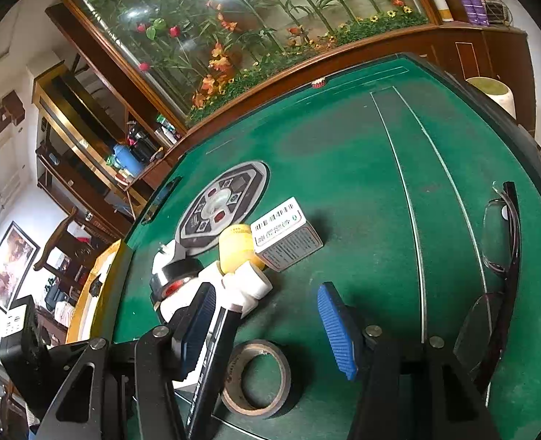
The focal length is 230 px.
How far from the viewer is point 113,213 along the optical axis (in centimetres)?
315.7

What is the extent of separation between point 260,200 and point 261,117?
35.7 centimetres

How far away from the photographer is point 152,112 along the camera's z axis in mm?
1481

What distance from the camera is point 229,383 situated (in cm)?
12.5

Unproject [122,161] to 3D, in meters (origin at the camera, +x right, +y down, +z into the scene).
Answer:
(-1.318, -0.540, 1.657)

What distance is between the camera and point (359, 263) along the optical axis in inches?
6.02

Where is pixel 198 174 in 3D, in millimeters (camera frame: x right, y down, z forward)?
(-174, -110, 517)

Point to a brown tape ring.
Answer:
[257, 379]

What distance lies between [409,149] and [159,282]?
0.924ft

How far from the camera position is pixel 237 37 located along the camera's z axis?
969 mm

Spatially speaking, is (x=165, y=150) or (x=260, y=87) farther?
(x=165, y=150)

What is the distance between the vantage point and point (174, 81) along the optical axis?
4.115 ft

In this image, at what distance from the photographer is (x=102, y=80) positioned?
112.8 cm

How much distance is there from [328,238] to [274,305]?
0.071 metres

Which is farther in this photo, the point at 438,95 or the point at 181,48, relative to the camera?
the point at 181,48

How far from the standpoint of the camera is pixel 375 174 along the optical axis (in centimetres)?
20.0

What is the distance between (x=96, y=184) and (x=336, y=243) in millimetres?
4368

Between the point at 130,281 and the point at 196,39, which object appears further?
the point at 196,39
